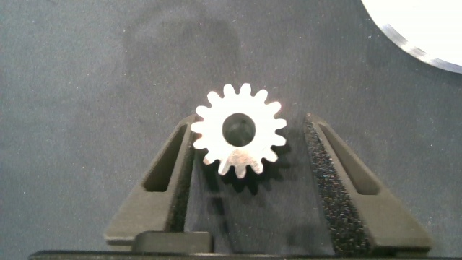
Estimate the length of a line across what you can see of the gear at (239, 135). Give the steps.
Actual size ~ 3.6 cm
Endpoints: (236, 94), (242, 177)
Size in pixels = sqrt((242 - 236)**2 + (177 - 94)**2) = 83 px
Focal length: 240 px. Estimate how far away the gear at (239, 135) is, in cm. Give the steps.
Depth = focal length * actual size / size in pixels = 240 * 3.6 / 83 = 10.4 cm
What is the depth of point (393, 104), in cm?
12.9
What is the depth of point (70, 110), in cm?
13.4
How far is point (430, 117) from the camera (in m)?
0.13
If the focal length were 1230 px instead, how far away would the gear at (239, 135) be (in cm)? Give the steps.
Depth = focal length * actual size / size in pixels = 1230 * 3.6 / 83 = 53.3 cm
